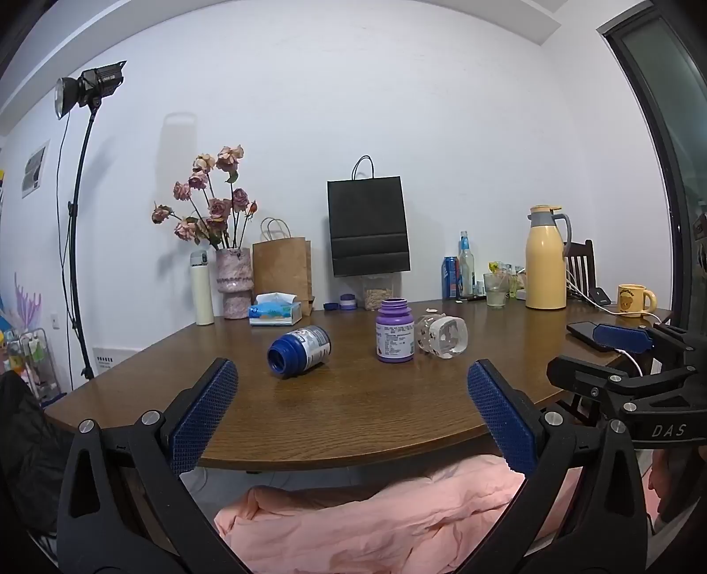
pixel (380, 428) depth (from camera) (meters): 0.24
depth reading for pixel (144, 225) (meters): 0.87
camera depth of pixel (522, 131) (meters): 1.05
